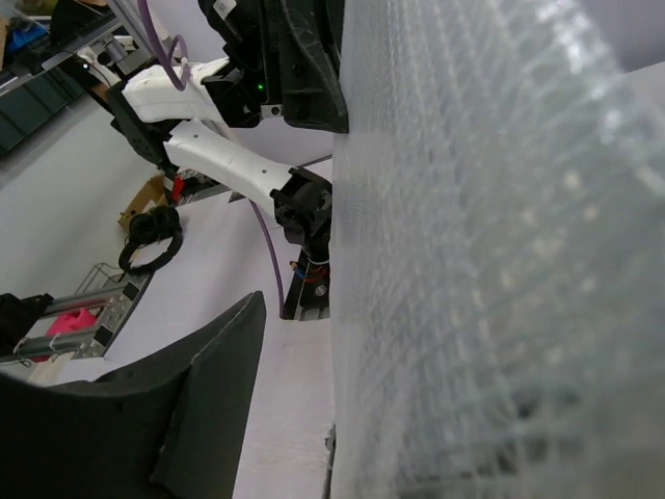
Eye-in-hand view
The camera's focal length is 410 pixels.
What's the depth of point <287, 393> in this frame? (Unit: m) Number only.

0.507

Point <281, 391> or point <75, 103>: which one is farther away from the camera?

point <75, 103>

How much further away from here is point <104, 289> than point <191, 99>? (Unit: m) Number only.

0.391

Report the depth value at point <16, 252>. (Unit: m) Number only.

1.955

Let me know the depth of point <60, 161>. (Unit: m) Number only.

2.235

